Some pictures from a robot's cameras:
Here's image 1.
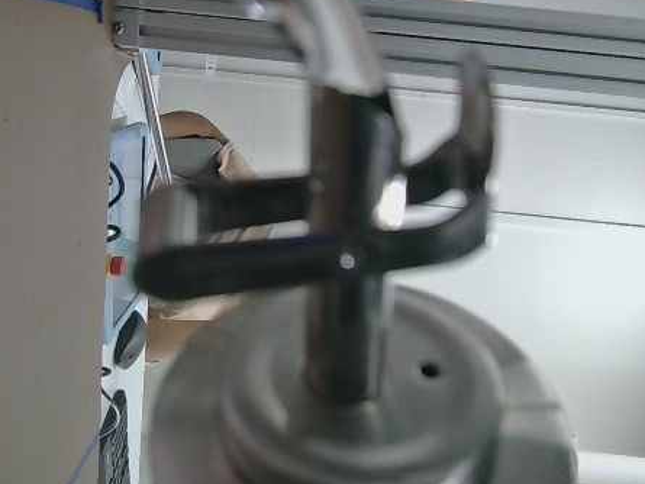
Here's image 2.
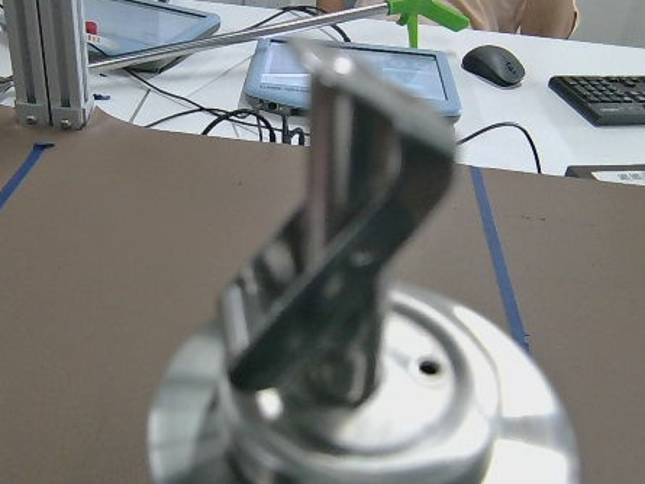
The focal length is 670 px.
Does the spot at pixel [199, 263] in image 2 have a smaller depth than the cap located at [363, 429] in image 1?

Nope.

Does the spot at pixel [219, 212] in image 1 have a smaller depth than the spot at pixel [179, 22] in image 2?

Yep.

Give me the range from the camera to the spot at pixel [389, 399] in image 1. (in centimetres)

15.5

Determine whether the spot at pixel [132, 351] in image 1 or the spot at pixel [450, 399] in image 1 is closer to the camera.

spot at pixel [450, 399] in image 1

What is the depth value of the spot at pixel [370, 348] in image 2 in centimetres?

16.0

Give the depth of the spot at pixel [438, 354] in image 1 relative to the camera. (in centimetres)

16.7

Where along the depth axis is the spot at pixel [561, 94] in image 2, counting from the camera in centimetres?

105.9

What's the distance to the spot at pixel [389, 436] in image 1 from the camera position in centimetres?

14.7

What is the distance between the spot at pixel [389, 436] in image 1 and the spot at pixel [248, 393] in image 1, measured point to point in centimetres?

3.3

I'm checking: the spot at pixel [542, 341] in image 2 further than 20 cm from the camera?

Yep.

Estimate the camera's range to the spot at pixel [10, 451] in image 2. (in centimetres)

35.2

